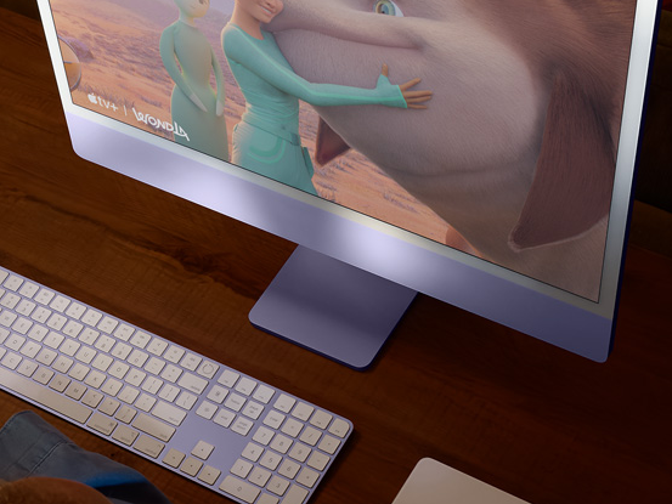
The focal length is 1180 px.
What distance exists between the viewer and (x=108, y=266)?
1226mm

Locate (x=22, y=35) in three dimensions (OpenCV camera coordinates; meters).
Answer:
(-0.38, -0.26, 1.46)

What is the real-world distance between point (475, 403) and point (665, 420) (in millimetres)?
173

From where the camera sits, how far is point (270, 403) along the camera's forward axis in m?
1.10

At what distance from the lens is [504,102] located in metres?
0.86

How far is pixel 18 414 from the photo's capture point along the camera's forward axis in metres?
1.08

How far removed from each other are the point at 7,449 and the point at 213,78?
1.26 feet

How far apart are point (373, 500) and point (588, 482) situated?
0.63ft

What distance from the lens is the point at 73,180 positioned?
1.31 m

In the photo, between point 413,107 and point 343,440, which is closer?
point 413,107

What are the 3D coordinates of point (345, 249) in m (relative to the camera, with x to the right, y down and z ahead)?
(0.01, 0.00, 1.10)

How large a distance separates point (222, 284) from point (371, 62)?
1.28 ft

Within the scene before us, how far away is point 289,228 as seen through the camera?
112 centimetres

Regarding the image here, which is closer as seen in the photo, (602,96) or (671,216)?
(602,96)

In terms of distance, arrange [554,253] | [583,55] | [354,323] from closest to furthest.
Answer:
[583,55]
[554,253]
[354,323]

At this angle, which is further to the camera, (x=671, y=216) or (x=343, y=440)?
(x=671, y=216)

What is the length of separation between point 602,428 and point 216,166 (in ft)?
1.41

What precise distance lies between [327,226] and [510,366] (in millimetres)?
226

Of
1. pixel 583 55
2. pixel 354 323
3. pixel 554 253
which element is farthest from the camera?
pixel 354 323

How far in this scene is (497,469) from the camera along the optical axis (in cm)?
106

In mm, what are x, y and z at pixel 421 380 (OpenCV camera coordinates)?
(81, 124, 1127)

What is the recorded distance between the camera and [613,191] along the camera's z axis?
86 centimetres

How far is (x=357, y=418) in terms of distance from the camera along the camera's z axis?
1097 millimetres
